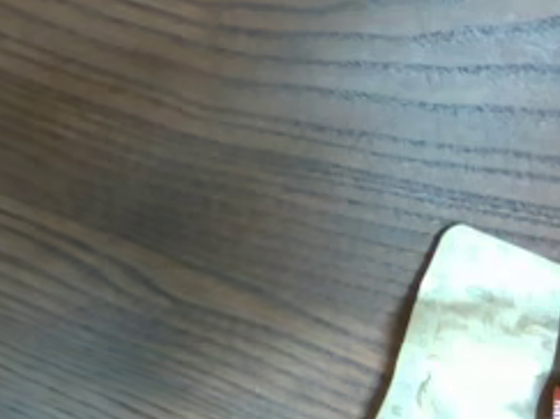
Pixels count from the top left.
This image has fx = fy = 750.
The camera sees the point at [376, 360] at a depth of 26.1 centimetres.
In camera coordinates, the point at [526, 203] has a depth of 25.2 centimetres.
The camera is separated from the point at [125, 49] by 23.8 centimetres.
In this image, the depth of the point at [528, 166] is roughly 25.0 centimetres.
The point at [238, 95] sits 24.2 centimetres from the camera.
A straight line from the point at [238, 95] to the point at [261, 360] would be 9.0 centimetres long.
The 3D distance between the point at [282, 328] and the point at [376, 360] comes to 3.3 centimetres.
